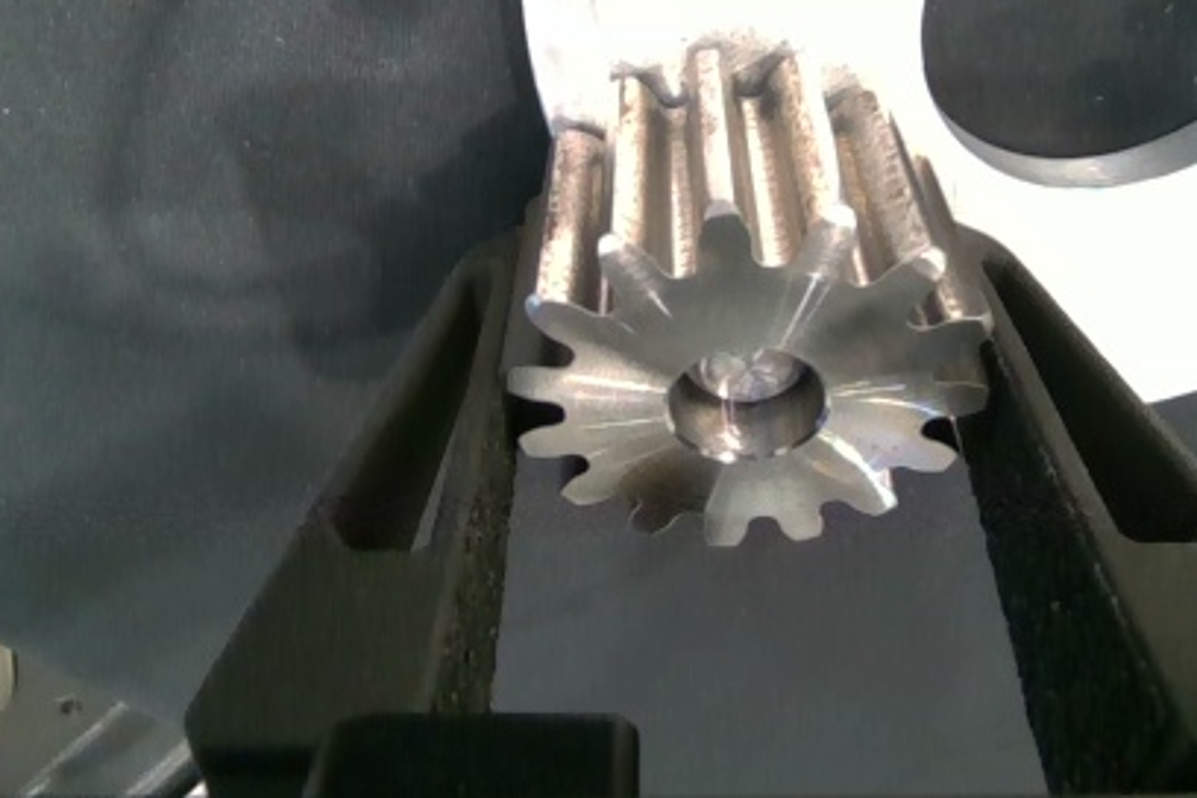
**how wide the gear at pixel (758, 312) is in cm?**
4.4cm

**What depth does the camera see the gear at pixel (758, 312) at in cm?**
9.1cm

